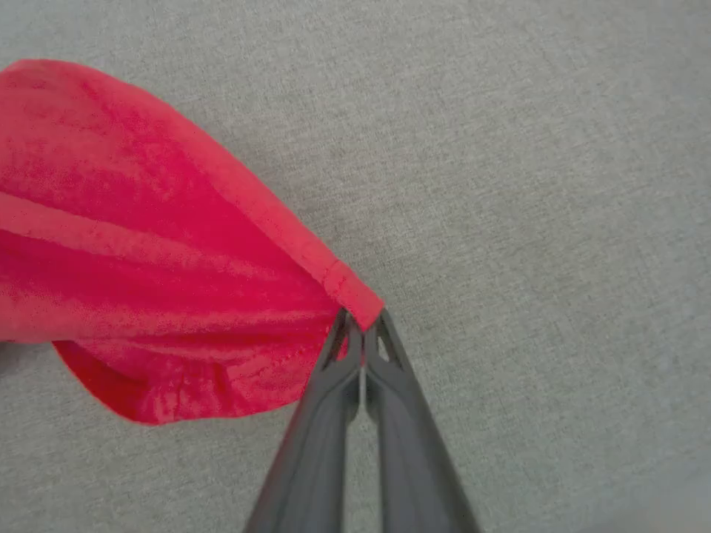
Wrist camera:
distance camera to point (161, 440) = 5.5 inches
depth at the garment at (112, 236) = 5.5 inches
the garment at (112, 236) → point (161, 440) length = 3.2 inches
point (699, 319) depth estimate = 5.6 inches
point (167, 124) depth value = 5.8 inches
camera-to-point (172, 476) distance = 5.4 inches
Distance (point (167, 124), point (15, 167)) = 2.5 inches
